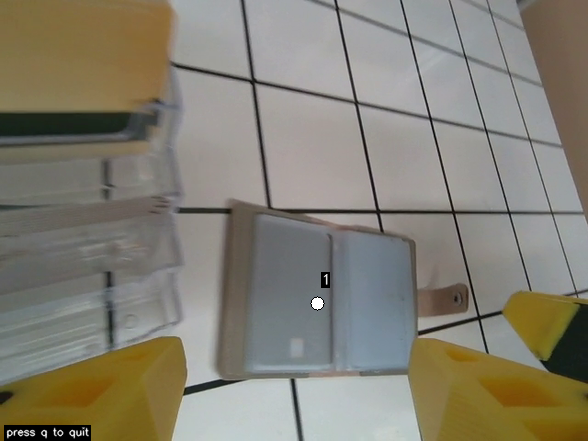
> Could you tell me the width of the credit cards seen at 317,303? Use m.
about 0.100 m
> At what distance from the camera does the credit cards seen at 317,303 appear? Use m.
about 0.233 m
